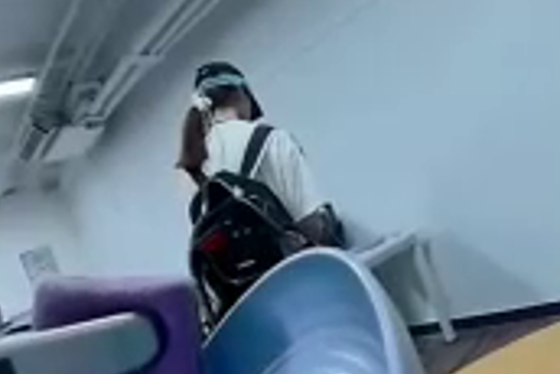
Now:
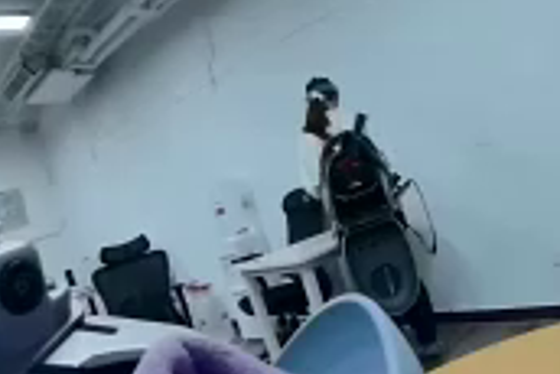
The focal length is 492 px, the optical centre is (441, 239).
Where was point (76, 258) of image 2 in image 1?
hidden
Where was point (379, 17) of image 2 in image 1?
[371, 33]
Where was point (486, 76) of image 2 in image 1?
[484, 76]
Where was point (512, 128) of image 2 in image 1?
[517, 124]
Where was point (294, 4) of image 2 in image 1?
[288, 32]
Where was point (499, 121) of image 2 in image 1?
[503, 120]
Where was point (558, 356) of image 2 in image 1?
out of view
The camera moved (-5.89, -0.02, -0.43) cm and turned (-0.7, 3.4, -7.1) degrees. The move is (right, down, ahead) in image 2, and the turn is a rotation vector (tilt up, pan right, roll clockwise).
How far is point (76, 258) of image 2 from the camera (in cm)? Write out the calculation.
Match in image 1: hidden, so can't triangulate
Estimated depth ≈ 579.0 cm
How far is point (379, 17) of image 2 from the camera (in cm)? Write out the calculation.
Match in image 1: (371, 33)
Lens distortion: too large to triangulate
Estimated depth ≈ 295.3 cm
